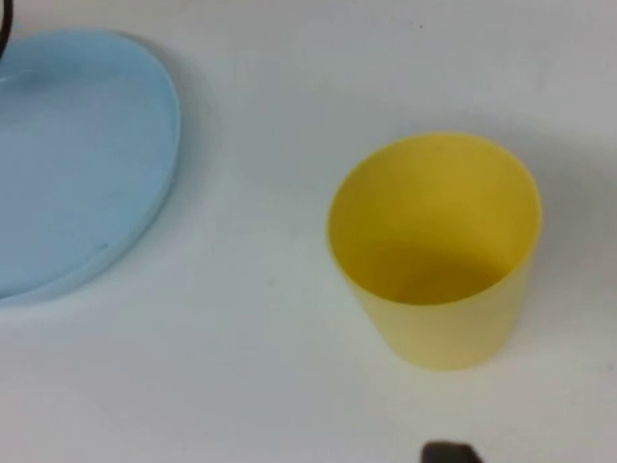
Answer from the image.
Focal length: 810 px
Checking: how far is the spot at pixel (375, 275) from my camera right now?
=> 366 mm
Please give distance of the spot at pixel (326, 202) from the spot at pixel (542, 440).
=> 158 mm
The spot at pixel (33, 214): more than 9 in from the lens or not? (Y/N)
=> Y
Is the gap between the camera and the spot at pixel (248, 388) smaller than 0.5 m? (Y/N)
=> Y
